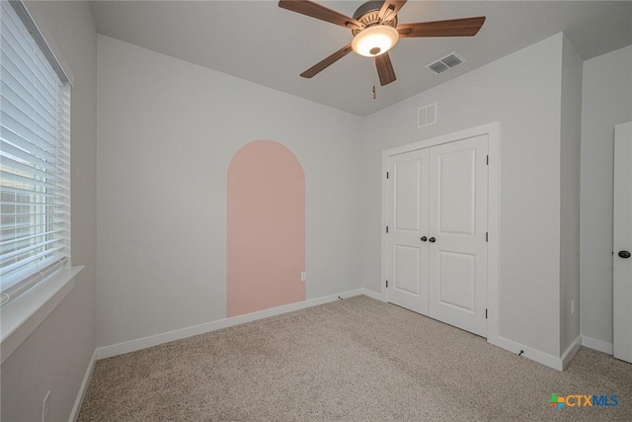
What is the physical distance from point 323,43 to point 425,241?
2400 millimetres

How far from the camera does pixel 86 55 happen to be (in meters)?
1.87

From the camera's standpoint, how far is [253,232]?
9.93 ft

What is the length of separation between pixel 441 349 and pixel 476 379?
0.44m

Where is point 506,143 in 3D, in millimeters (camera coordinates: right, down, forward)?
(1790, -632, 2449)

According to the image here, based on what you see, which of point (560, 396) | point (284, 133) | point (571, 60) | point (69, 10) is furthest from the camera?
point (284, 133)

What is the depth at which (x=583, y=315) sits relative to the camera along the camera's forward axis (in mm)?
2473

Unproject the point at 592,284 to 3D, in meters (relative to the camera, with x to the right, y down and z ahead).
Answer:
(2.58, 0.68, 2.44)

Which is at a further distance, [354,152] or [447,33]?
[354,152]

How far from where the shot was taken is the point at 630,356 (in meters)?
2.16

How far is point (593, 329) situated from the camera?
2414mm

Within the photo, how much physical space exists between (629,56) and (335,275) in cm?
364

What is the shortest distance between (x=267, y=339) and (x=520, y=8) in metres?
3.43

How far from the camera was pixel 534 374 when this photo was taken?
204 centimetres

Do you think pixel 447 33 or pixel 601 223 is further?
pixel 601 223

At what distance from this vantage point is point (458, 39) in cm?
223

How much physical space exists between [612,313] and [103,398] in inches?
161

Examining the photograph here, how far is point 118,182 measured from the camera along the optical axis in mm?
2277

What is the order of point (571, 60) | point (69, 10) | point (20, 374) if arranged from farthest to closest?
point (571, 60)
point (69, 10)
point (20, 374)

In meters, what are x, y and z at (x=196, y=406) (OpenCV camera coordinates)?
(-0.78, 1.27, 1.68)

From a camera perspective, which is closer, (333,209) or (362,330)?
(362,330)

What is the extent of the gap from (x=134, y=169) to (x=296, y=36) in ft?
6.08

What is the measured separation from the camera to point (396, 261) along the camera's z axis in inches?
139
